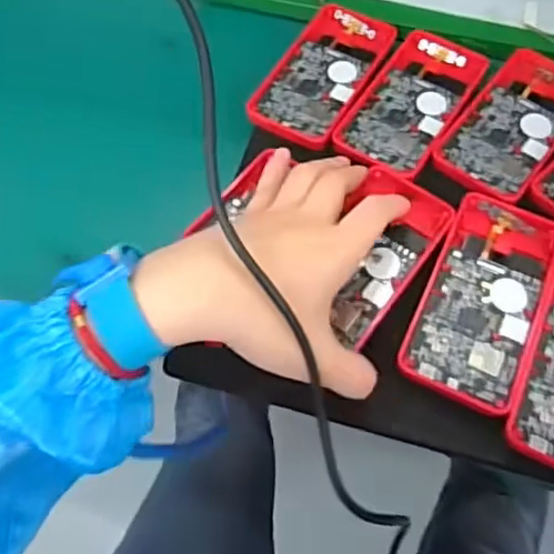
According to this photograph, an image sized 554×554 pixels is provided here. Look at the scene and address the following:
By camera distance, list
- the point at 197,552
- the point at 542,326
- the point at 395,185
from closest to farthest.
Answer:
the point at 542,326 → the point at 395,185 → the point at 197,552

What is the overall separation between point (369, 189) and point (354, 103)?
7.1 cm

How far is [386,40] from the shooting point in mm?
466

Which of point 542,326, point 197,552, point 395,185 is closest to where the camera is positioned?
point 542,326

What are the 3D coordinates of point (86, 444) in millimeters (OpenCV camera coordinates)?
(-79, 67, 294)

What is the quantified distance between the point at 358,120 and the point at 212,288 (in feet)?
0.649

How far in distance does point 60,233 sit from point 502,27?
671 millimetres

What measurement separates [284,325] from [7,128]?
2.337ft

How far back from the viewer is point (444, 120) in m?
0.431

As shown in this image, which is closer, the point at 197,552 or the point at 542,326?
the point at 542,326

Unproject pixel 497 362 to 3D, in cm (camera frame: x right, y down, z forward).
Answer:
(11.7, 4.2, 36.1)

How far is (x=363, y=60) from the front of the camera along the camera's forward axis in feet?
1.495

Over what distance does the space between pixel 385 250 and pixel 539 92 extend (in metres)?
0.167

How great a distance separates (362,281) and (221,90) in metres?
0.242

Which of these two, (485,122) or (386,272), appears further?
(485,122)

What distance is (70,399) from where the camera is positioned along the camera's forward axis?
0.287m

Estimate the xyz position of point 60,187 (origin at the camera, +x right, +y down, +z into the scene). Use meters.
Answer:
(-0.300, -0.130, 0.918)

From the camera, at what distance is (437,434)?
360 millimetres

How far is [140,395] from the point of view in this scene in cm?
32.6

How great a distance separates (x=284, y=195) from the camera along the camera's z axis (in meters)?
0.368

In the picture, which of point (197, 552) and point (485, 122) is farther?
point (197, 552)

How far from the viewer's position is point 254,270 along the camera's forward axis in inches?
11.72

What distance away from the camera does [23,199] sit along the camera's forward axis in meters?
0.909
